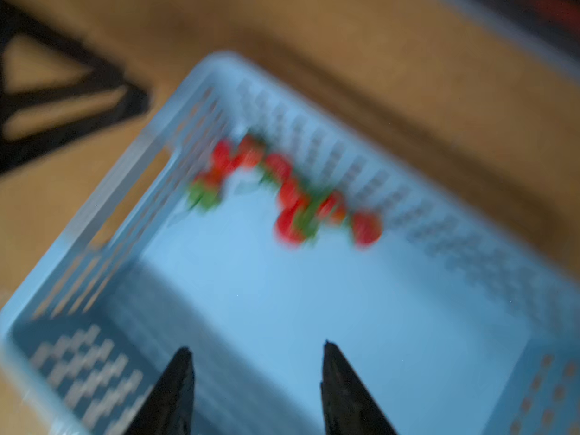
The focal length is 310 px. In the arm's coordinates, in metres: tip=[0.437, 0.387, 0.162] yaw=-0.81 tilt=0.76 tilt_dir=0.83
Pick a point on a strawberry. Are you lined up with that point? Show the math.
Strawberry: pixel (365, 222)
Going straight down, the gripper lands at: (259, 316)
Error right in the picture ≈ 0.083 m
Error up in the picture ≈ 0.066 m
Picture right, in the arm's axes = (cos(yaw), sin(yaw)) = (cos(-0.81), sin(-0.81)) = (0.689, -0.724)
Picture up, in the arm's axes = (-sin(yaw), cos(yaw)) = (0.724, 0.689)
Move = error right × picture right + error up × picture up = 0.083 × (0.689, -0.724) + 0.066 × (0.724, 0.689) = (0.105, -0.015) m
New position = tip + move = (0.437, 0.387) + (0.105, -0.015) = (0.542, 0.372) m
Distance to move = √(0.105² + (-0.015)²) = 0.106 m
Lined up (within 0.02 m)? 0.106 ≥ 0.02, so no
